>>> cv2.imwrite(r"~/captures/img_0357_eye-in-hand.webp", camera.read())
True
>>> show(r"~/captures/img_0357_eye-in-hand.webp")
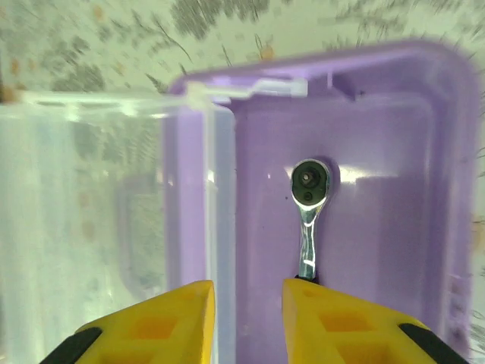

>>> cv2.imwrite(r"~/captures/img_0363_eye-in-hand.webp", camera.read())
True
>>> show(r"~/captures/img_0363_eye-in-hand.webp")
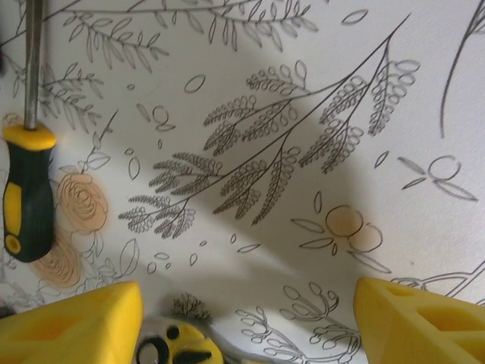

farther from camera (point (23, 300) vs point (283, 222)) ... Point (23, 300)
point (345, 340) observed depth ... 4 in
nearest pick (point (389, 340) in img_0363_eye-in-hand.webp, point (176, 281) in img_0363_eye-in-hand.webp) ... Point (389, 340) in img_0363_eye-in-hand.webp
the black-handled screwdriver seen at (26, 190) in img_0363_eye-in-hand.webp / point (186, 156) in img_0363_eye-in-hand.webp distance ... 3 in
